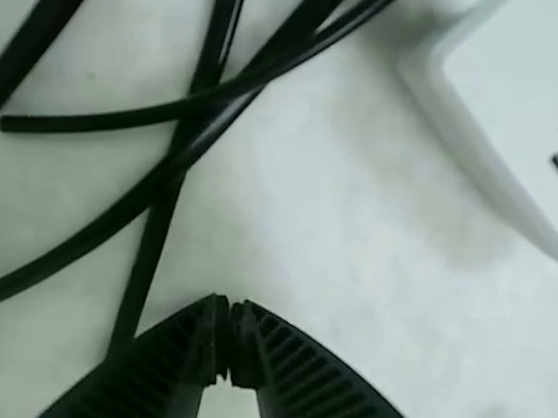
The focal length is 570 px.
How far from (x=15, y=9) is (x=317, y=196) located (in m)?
0.072

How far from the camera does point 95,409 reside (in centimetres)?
8.8

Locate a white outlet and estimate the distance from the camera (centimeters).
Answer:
(551, 96), 9.9 centimeters

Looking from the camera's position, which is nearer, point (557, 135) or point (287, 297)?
point (557, 135)

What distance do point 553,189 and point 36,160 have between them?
10.2 centimetres

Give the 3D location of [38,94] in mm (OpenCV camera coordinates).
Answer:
(-50, -24, 116)

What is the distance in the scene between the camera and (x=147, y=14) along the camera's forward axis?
0.113 metres

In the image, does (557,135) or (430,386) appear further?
(430,386)

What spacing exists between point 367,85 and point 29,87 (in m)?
0.070

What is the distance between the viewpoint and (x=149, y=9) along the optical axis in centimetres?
11.3

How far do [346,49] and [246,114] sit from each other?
0.078 feet

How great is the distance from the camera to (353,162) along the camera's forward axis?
0.124m

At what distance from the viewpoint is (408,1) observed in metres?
0.115

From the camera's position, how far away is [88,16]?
112 mm

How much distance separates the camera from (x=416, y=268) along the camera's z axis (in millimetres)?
132

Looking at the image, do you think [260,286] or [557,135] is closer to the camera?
[557,135]

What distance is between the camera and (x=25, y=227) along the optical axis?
4.88 inches

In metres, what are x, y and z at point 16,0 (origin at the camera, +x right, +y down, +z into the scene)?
(-0.052, -0.041, 0.111)
